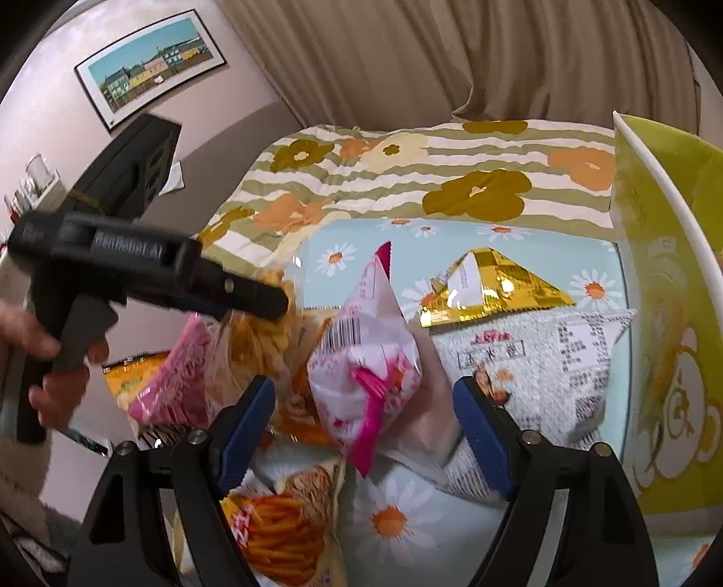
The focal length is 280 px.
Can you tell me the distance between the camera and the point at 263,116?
1190mm

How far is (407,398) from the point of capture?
13.2cm

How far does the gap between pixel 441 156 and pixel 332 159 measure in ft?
1.601

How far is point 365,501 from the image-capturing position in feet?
0.504

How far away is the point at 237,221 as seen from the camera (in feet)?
2.692

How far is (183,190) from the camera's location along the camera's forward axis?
96.4cm

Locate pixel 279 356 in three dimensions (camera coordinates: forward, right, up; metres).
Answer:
(0.147, -0.046, -0.027)

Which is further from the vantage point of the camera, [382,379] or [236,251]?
[236,251]

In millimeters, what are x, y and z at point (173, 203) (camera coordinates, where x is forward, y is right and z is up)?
(944, -835, 461)

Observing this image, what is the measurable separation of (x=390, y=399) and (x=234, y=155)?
1.425m

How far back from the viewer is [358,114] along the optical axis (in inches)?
52.22

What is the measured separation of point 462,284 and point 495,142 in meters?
0.917

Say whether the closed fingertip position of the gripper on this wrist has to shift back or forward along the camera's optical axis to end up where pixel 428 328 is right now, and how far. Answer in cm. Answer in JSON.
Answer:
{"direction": "forward", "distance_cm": 2.3}

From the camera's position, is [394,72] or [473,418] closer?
[473,418]

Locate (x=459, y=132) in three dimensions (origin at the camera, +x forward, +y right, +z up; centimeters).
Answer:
(86.6, 37.2, 68.1)

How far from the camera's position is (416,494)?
0.481ft

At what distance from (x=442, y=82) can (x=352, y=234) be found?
1184 millimetres

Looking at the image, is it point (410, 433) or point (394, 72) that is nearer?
point (410, 433)

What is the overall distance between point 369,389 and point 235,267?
2.388 ft

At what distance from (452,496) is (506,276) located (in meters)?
0.138

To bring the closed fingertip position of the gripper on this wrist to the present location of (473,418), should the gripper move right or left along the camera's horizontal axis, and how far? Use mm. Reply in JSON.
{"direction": "right", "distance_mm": 37}

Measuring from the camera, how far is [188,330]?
0.225 m

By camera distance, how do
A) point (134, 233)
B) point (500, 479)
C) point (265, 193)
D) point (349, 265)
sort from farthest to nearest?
point (265, 193), point (349, 265), point (134, 233), point (500, 479)

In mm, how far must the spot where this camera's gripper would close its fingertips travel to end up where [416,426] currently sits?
48

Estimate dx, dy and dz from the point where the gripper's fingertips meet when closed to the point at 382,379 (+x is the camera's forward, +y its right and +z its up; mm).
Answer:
(-3, 8, 3)

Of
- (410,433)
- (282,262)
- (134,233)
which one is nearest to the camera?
(134,233)

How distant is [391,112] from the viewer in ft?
3.978
